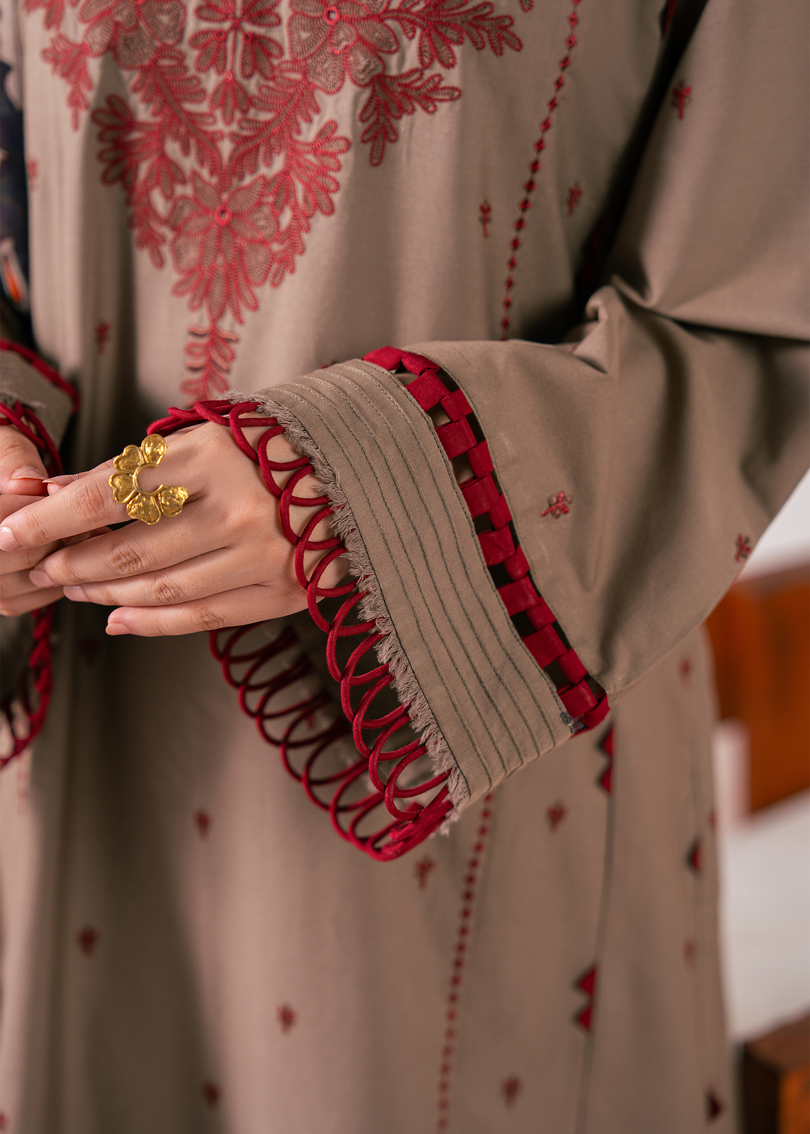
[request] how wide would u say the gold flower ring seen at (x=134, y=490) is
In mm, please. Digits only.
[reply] 28
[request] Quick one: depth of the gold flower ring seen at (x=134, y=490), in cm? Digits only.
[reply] 35.6
